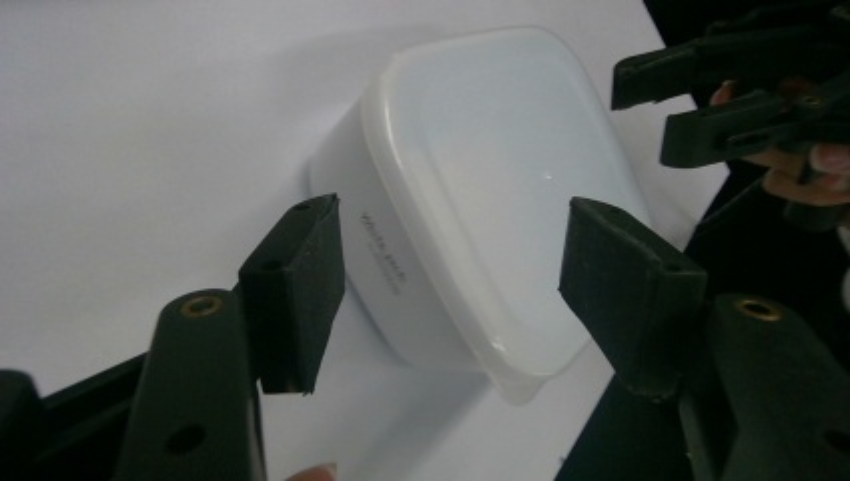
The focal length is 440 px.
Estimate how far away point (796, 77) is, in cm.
20.8
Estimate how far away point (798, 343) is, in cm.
6.6
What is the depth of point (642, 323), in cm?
8.1
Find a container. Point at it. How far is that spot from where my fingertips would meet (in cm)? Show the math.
Where the fingertips would meet: at (464, 248), depth ~ 11.2 cm
Container: at (474, 139), depth ~ 13.7 cm
Ahead = object depth - fingertip depth = 13.7 - 11.2 = 2.5 cm
Right of the fingertips ~ 0.5 cm
Down from the fingertips ~ -3.4 cm
Total distance = sqrt(ahead**2 + right**2 + down**2) = sqrt(2.5**2 + 0.5**2 + (-3.4)**2) = 4.2 cm
